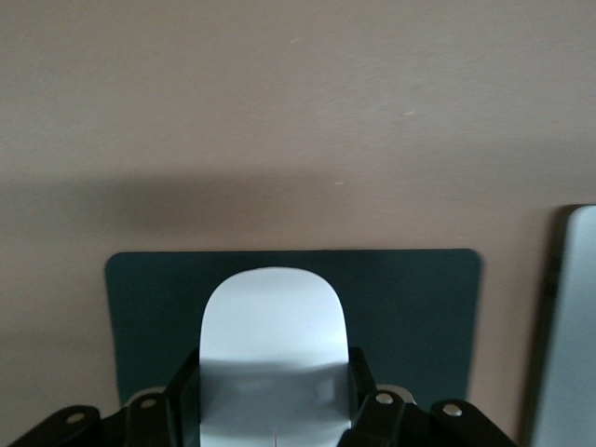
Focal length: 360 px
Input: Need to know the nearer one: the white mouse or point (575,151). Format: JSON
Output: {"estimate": "white mouse"}
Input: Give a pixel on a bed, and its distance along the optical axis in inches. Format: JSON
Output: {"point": null, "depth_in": null}
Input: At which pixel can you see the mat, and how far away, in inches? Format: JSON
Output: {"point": [410, 298], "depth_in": 8}
